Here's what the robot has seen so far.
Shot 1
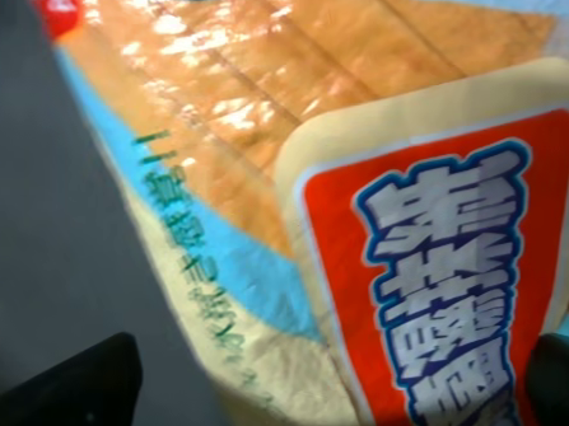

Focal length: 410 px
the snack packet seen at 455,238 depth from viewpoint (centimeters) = 6.7
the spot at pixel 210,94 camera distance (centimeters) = 6.2
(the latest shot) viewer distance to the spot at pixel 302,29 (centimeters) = 5.9
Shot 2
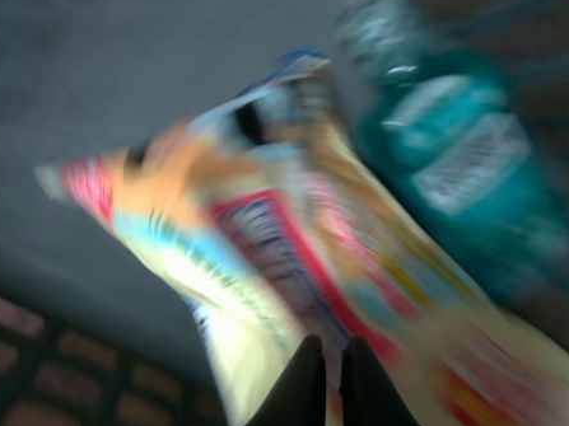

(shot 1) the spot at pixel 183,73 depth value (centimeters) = 6.2
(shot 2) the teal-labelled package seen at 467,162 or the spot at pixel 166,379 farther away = spot at pixel 166,379
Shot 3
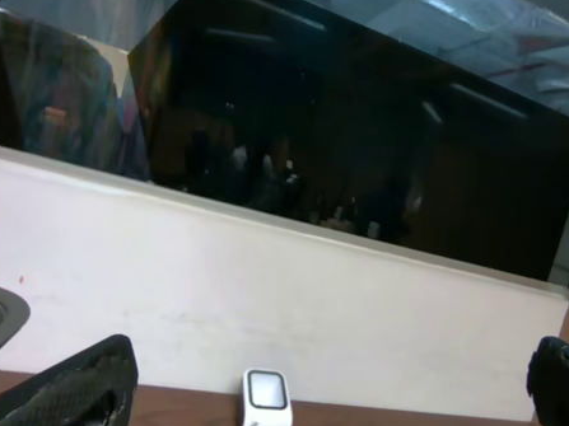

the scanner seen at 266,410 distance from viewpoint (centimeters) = 73.3
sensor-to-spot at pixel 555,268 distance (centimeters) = 106.8
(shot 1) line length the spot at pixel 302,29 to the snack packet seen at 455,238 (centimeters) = 4.1
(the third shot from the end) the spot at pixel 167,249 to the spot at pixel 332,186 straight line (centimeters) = 2.9
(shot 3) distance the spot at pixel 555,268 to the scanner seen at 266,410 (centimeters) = 87.3
